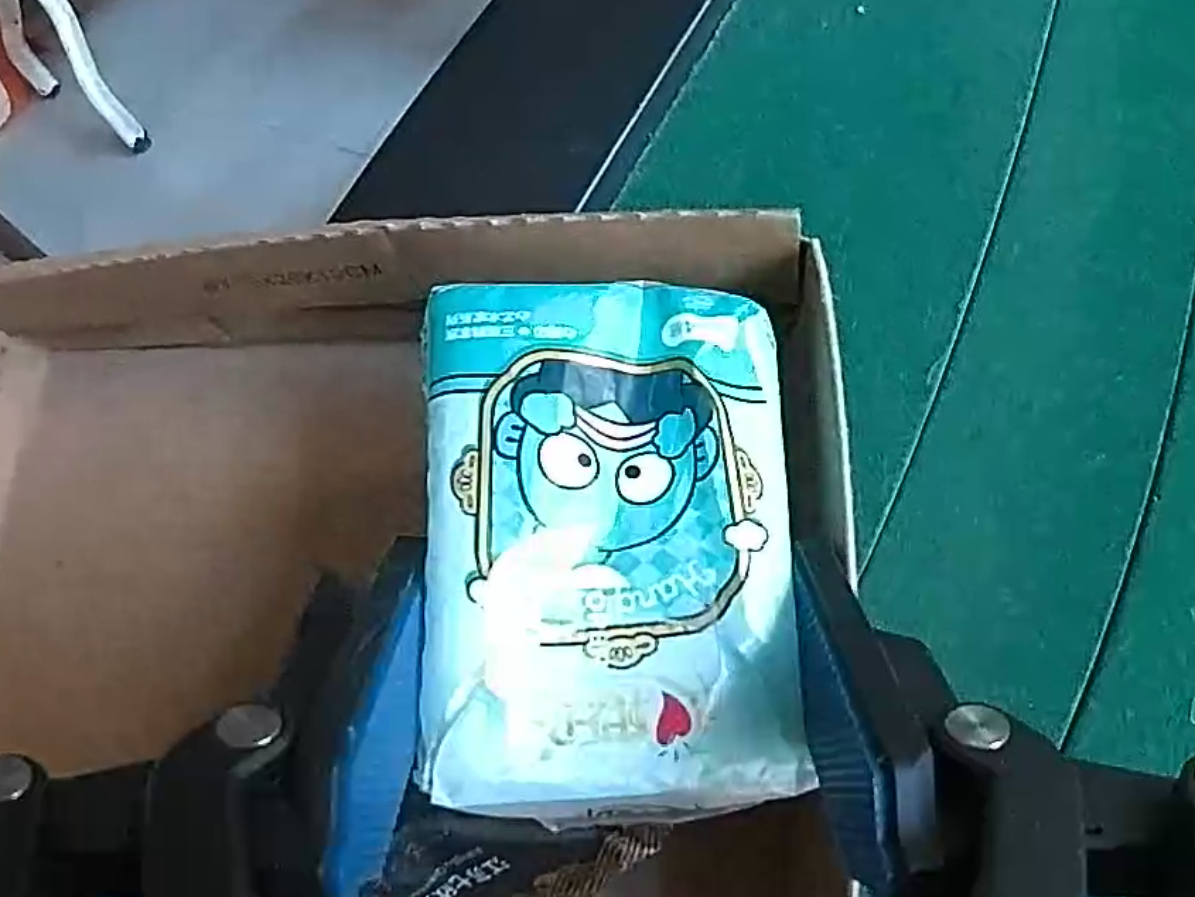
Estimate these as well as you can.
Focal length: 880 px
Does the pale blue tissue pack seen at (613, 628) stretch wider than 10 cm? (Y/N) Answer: N
